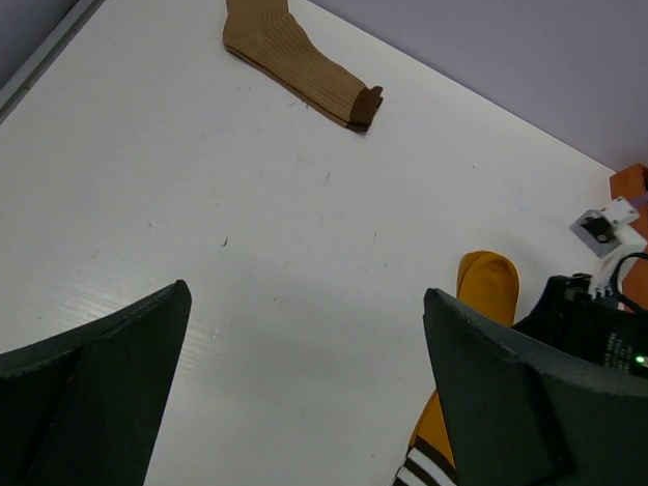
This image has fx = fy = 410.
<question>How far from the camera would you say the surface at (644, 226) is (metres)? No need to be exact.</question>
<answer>The camera is 0.59 m from the surface at (644, 226).</answer>
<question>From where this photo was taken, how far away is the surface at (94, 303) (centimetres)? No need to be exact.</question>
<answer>Estimated at 33 cm.</answer>
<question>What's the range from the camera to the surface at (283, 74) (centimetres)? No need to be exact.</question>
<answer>It's about 49 cm away.</answer>
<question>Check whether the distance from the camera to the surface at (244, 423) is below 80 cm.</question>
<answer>yes</answer>
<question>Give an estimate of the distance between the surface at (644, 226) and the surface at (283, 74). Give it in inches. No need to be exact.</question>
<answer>The distance is about 22 in.</answer>
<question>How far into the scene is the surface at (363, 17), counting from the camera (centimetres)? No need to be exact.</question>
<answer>57 cm from the camera.</answer>
